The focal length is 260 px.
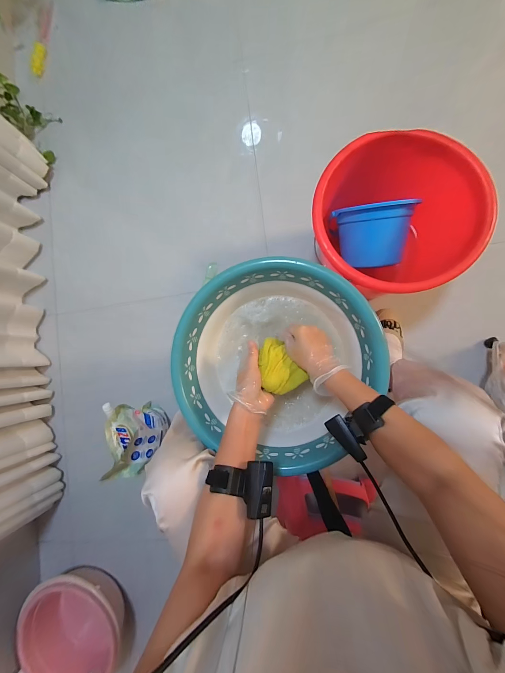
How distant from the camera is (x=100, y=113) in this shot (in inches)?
40.75

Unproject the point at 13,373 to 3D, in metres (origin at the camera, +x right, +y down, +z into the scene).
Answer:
(-0.786, 0.122, 0.864)

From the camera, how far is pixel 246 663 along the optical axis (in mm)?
189

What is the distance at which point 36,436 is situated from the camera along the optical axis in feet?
2.891

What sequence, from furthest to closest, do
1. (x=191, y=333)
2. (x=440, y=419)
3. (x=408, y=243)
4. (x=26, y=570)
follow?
1. (x=26, y=570)
2. (x=408, y=243)
3. (x=191, y=333)
4. (x=440, y=419)

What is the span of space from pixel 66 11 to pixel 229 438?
1836 millimetres

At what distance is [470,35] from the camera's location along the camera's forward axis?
3.469ft

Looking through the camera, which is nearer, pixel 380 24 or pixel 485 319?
pixel 485 319

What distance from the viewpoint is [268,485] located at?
36.4cm

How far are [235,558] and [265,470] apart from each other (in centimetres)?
11.6

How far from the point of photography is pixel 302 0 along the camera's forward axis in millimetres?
1298

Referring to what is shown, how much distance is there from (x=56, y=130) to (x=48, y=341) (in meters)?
0.856

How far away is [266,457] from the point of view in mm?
473

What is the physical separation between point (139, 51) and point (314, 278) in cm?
128.5

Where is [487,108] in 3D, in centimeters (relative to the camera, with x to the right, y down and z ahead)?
(90.9, -87.8, 101.3)

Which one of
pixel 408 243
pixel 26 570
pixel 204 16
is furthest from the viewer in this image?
pixel 204 16

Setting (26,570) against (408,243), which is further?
(26,570)

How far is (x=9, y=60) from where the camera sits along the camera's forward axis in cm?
110.8

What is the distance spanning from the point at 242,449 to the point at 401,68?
1890 mm

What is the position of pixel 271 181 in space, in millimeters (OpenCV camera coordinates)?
(64, -514, 870)

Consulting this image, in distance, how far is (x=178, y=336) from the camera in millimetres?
496

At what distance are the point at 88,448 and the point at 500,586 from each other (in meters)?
1.153
